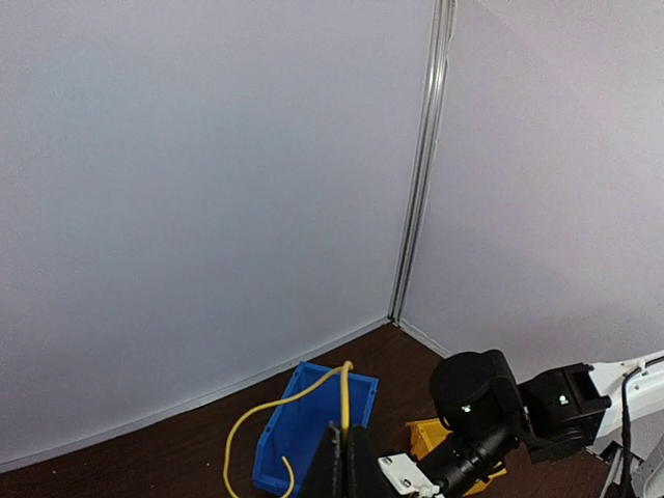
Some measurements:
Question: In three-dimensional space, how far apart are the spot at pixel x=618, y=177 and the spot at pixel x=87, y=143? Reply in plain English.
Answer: Somewhere around 87.1 cm.

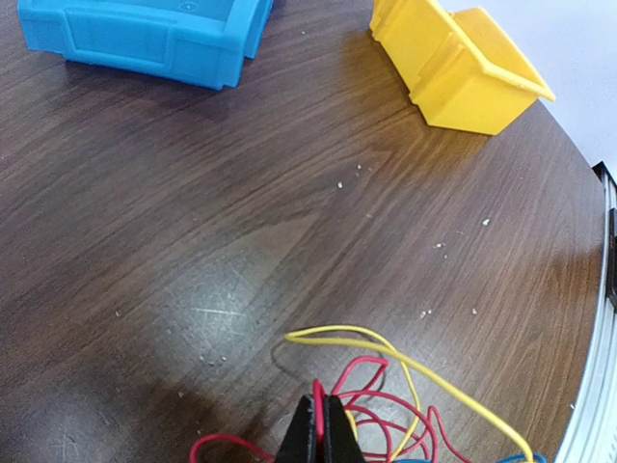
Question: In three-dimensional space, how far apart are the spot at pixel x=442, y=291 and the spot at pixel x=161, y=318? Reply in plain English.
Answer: Somewhere around 15.8 cm.

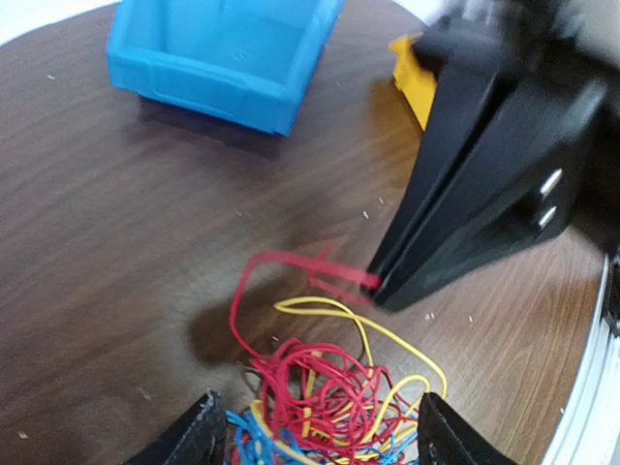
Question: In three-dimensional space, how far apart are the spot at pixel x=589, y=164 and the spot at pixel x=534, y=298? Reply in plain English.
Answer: Somewhere around 25.2 cm.

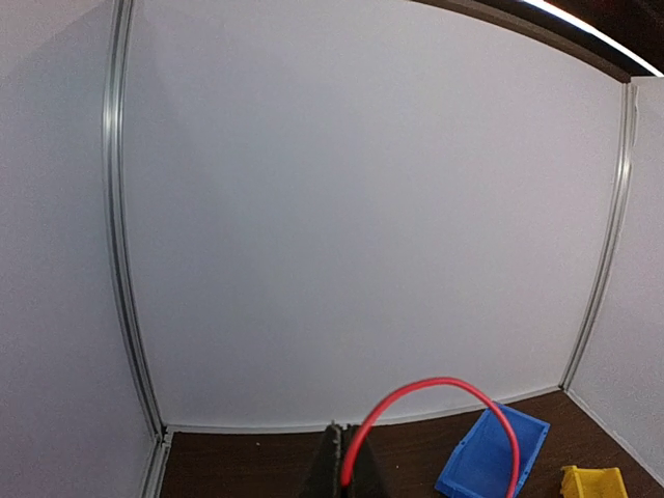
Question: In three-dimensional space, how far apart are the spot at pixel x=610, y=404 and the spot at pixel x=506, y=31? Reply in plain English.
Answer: Somewhere around 101.4 cm.

